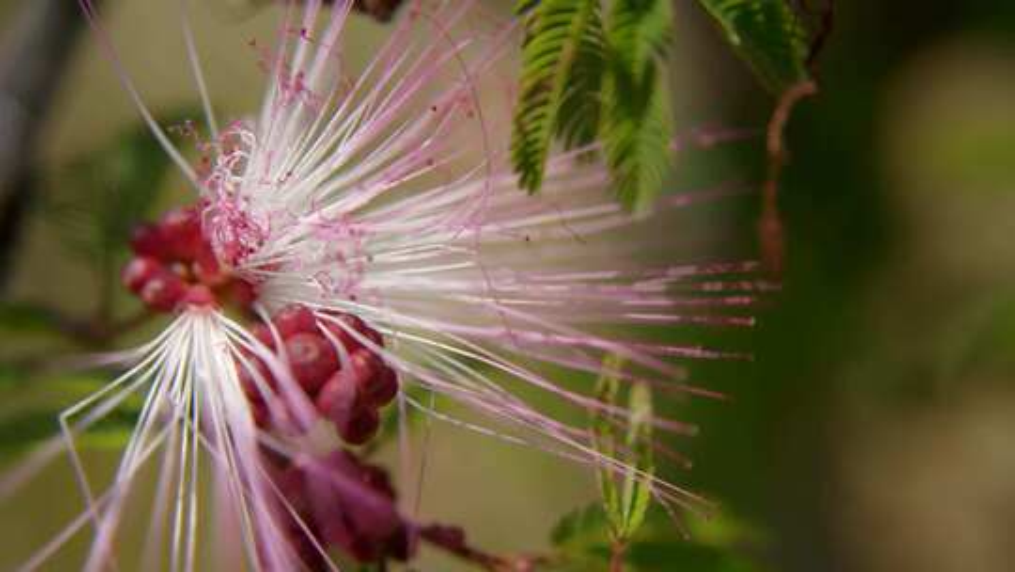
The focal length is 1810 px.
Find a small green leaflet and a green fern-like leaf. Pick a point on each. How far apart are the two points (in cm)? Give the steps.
Small green leaflet: pixel (632, 448), depth ≈ 11.2 cm
Green fern-like leaf: pixel (583, 89), depth ≈ 10.7 cm
Gap in the image plane ≈ 2.2 cm
Depth gap = 11.2 - 10.7 = 0.5 cm
Total distance = √(gap in the image plane² + depth gap²) = √(2.2² + 0.5²) = 2.3 cm
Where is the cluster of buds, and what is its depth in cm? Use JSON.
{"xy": [326, 369], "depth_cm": 11.0}
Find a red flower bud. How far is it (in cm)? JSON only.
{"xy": [311, 360], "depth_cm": 11.0}
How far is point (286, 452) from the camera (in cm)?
10.8
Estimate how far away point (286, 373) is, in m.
0.109
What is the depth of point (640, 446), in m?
0.112
